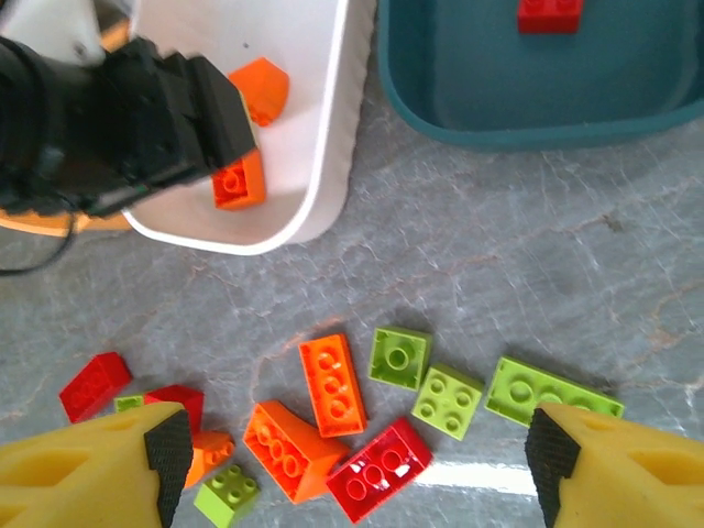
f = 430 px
Between the lime brick at <448, 398> and the orange slope brick at <336, 396>, the one farther from the gripper's fingertips is the orange slope brick.
Compared with the dark teal tub at <473, 83>, the jaws are further to the left in the image.
In image terms, the vertical direction the dark teal tub at <473, 83> must move to reach the lime brick at <448, 398> is down.
